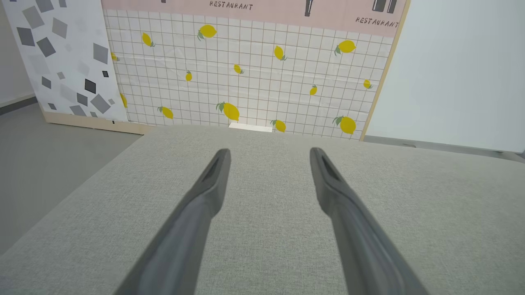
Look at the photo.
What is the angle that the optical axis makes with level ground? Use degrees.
33
